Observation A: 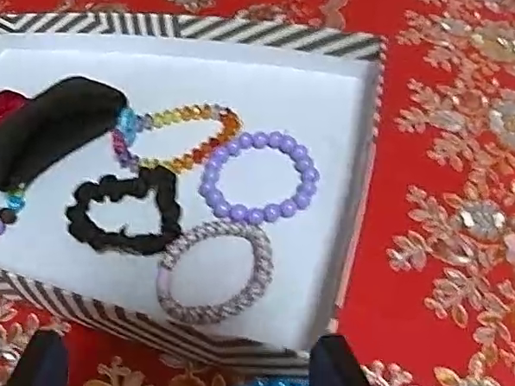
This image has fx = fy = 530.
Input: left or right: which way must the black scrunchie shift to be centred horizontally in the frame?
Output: Right
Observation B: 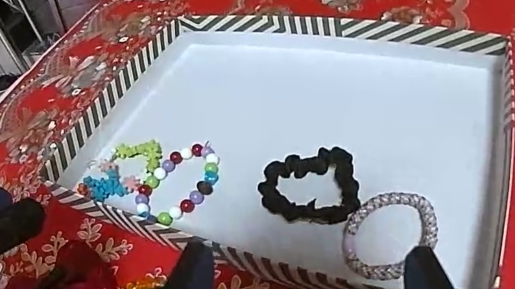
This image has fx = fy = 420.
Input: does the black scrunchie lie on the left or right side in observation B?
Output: Right
